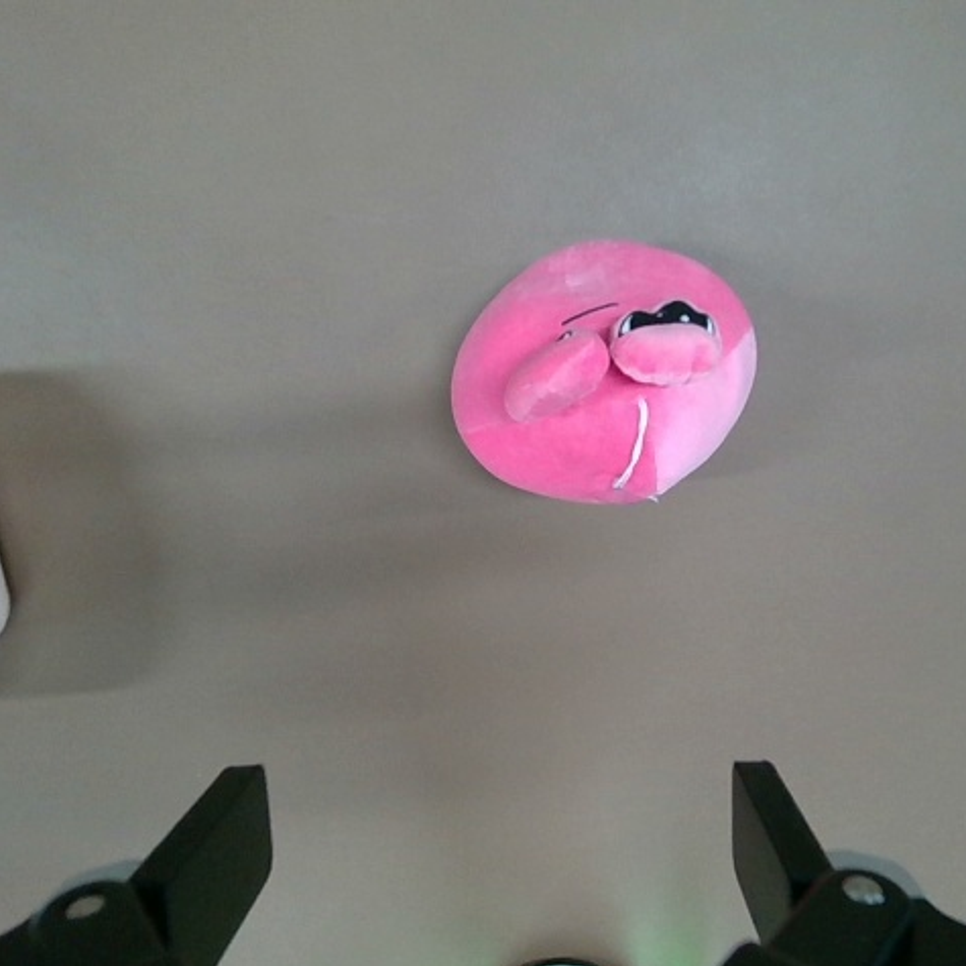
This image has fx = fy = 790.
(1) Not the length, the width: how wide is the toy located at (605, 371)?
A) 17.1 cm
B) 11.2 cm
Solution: A) 17.1 cm
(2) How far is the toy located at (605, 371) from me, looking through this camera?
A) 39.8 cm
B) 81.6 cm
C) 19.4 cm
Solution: A) 39.8 cm
